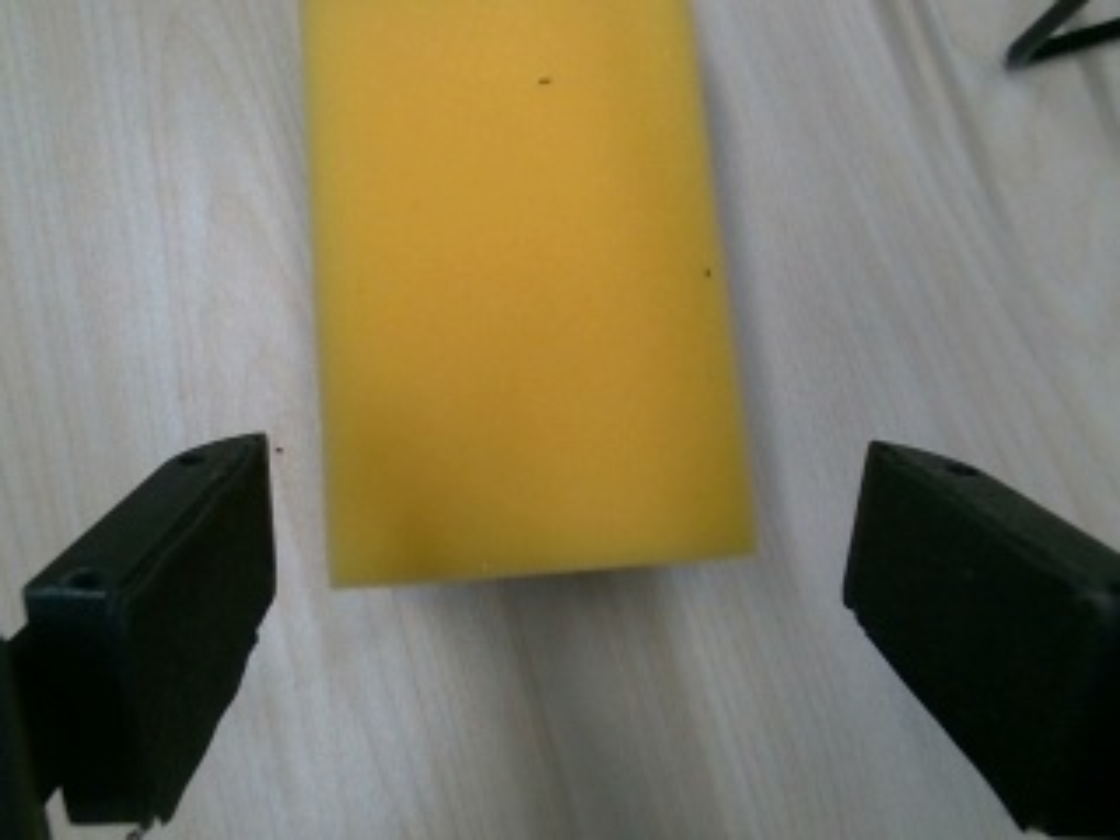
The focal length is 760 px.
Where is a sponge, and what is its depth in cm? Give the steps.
Position in the image: (526, 278)
Edges: (318, 295), (723, 271)
Size in the image = √((723 − 318)² + (295 − 271)²) = 406 px
Actual size ≈ 6.8 cm
Depth = focal length × actual size / size in the image = 760 × 6.8 / 406 = 12.7 cm
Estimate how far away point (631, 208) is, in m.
0.12
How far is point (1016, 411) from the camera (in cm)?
15.2
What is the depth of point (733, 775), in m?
0.15
